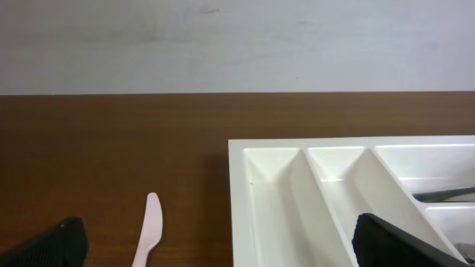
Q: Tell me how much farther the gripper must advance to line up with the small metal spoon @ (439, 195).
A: Around 202 mm
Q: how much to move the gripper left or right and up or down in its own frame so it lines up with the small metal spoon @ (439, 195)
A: Right 266 mm, down 151 mm
